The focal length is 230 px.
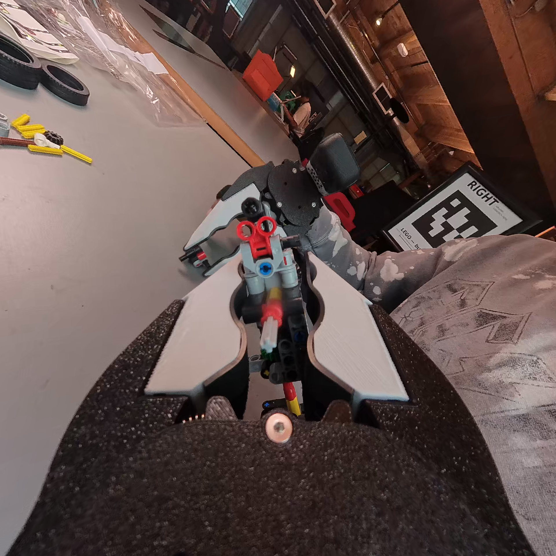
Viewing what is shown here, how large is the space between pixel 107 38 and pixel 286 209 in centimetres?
40.6

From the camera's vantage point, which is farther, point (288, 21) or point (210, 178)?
point (288, 21)

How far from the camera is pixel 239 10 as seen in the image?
12.890ft

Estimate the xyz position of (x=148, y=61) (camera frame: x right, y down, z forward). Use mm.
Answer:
(-257, -430, 463)

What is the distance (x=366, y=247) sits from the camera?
106.0cm

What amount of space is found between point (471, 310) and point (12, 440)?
0.394 meters

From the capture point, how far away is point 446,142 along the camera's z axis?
4.887 metres

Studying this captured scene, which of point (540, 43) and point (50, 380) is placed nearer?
point (50, 380)

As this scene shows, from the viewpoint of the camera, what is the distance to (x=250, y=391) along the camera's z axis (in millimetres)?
212

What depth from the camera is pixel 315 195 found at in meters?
0.277

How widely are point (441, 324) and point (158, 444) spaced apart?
33.7 cm

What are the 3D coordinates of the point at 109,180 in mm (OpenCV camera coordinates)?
(-171, -99, 237)

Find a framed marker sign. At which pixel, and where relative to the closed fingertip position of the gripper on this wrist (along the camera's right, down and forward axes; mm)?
(451,216), offset (525, -171, 554)

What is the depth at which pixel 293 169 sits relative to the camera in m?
0.266

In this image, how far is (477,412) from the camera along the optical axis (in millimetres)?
215

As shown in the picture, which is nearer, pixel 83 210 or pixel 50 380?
pixel 50 380

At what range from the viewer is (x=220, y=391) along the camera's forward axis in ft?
0.223

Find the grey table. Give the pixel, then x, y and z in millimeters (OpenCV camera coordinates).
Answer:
[90, 240], at (-149, -30, 185)

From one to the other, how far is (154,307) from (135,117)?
0.322 meters
